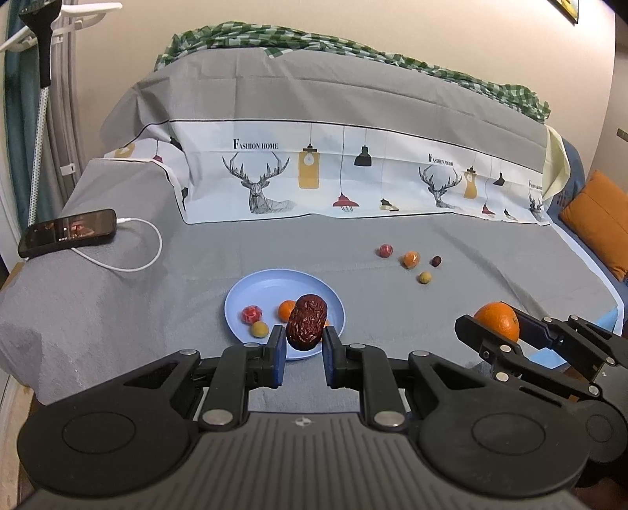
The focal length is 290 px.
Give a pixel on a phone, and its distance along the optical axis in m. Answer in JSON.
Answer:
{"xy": [69, 232], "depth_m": 0.307}

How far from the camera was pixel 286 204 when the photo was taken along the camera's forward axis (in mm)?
778

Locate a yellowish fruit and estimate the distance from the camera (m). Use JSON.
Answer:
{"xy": [260, 330], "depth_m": 0.436}

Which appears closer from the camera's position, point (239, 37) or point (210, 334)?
point (210, 334)

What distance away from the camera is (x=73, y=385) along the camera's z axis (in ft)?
0.669

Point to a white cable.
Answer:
[159, 250]

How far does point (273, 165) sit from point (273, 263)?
0.334m

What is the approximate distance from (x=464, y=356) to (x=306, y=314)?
1.441ft

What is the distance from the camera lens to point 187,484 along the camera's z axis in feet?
0.123

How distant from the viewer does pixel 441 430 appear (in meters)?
0.052

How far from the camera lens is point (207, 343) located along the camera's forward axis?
0.416 m

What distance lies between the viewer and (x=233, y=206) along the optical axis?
0.742 m

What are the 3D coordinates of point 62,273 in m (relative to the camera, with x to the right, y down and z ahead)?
(-0.304, 0.015, 0.270)

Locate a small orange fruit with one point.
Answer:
(285, 310)

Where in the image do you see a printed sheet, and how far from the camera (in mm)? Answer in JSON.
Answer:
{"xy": [353, 177], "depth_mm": 848}

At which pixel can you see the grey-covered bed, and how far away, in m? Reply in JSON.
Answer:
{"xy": [491, 251], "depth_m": 0.738}

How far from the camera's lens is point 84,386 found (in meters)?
0.212

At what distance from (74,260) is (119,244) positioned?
0.075m

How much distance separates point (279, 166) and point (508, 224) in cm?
86.8

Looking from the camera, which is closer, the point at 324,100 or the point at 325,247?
the point at 325,247

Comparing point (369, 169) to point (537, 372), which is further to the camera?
point (369, 169)

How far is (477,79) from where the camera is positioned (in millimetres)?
843

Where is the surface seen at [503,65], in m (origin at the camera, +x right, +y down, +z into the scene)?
(0.842, -0.836, 0.813)
